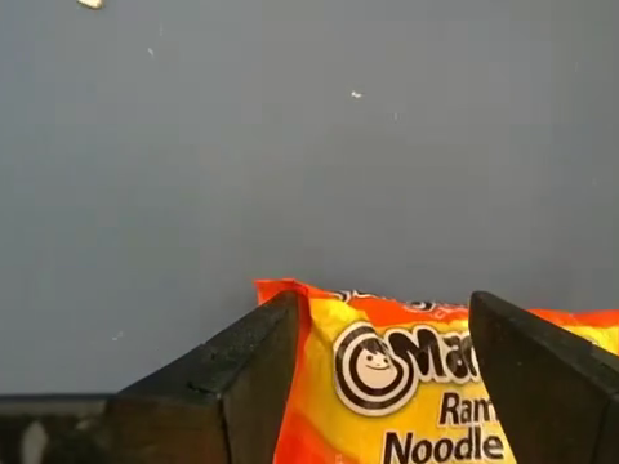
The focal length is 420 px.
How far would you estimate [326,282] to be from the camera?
13.2cm

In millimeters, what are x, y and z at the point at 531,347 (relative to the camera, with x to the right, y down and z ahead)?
(41, 21, 72)

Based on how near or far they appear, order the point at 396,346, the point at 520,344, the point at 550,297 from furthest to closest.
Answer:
the point at 550,297 → the point at 396,346 → the point at 520,344

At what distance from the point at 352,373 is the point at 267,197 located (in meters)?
0.056

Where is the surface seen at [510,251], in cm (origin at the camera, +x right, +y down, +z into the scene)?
(7.7, 0.8, 15.4)

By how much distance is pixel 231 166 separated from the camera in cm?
12.3

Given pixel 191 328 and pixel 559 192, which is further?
pixel 559 192

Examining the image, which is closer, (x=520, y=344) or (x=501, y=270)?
(x=520, y=344)

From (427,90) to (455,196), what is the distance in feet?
0.127

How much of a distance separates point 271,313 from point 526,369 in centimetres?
5.2

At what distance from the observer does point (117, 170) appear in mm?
114

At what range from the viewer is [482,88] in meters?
0.152

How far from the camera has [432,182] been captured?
0.144 m

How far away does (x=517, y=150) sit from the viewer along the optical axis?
0.512 feet

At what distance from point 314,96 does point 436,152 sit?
0.156 feet

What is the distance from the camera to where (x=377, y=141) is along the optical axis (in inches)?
5.41

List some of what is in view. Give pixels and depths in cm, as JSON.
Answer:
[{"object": "orange noodle packet", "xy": [428, 379], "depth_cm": 10.4}]

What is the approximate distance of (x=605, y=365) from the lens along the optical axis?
2.43 inches
